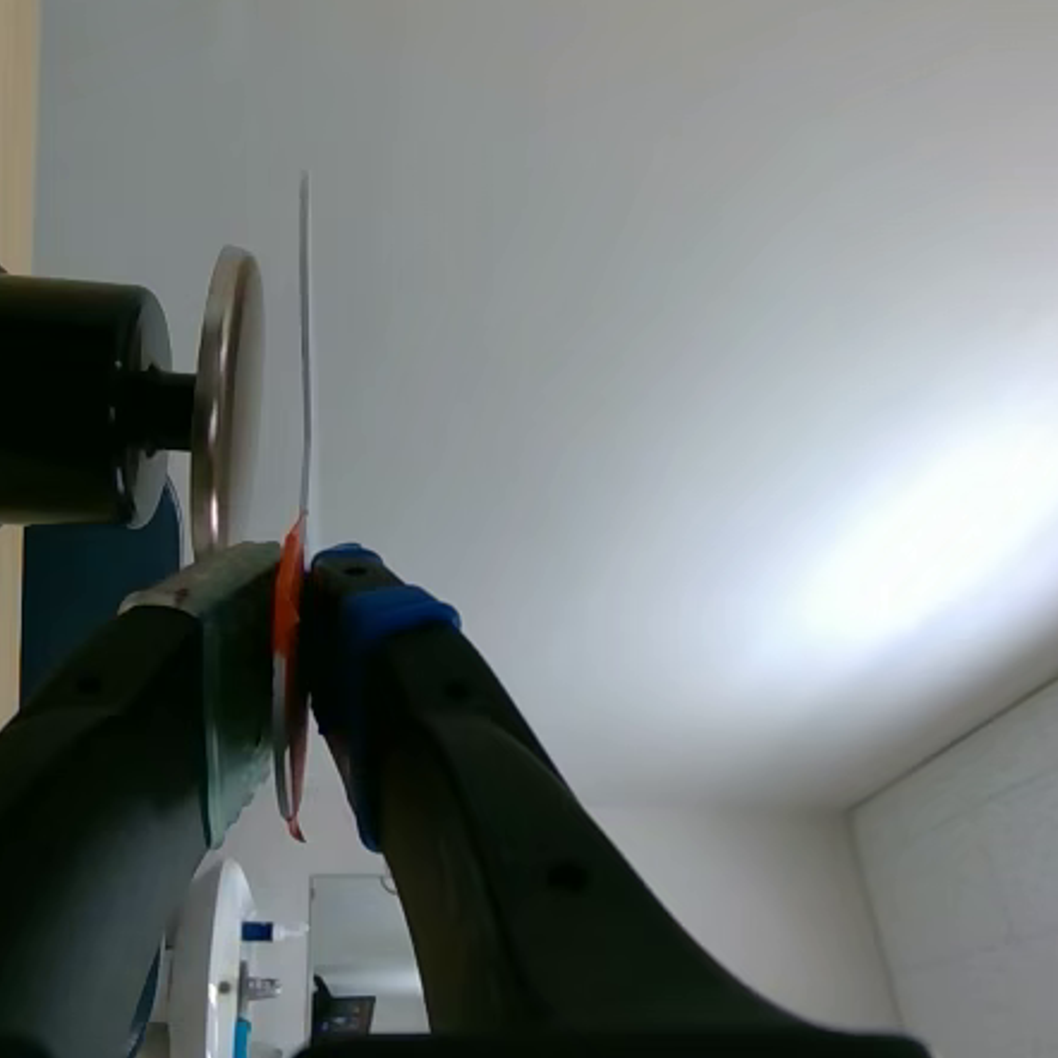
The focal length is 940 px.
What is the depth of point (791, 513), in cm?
156.9
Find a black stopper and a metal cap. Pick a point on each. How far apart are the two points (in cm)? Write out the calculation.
Black stopper: at (58, 408), depth ≈ 12.4 cm
Metal cap: at (228, 372), depth ≈ 12.6 cm
Gap in the image plane ≈ 2.3 cm
Depth gap = 12.6 - 12.4 = 0.2 cm
Total distance = sqrt(gap in the image plane^2 + depth gap^2) = sqrt(2.3^2 + 0.2^2) = 2.3 cm
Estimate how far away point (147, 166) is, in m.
1.029
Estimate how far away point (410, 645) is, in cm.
10.1
